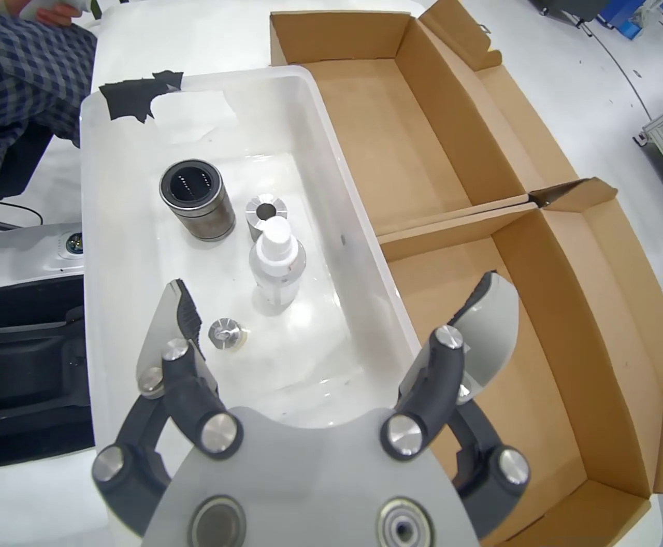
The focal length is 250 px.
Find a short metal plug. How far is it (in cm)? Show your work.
Pixel: (226, 331)
Edges: (215, 346), (238, 323)
Span in pixels = sqrt((238 - 215)^2 + (346 - 323)^2) = 33 px
Physical span: about 2.4 cm
Distance from the camera = focal length * physical span / span in pixels = 250 * 2.4 / 33 = 18.2 cm
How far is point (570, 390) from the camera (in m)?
0.250
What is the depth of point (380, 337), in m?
0.200
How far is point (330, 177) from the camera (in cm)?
22.1
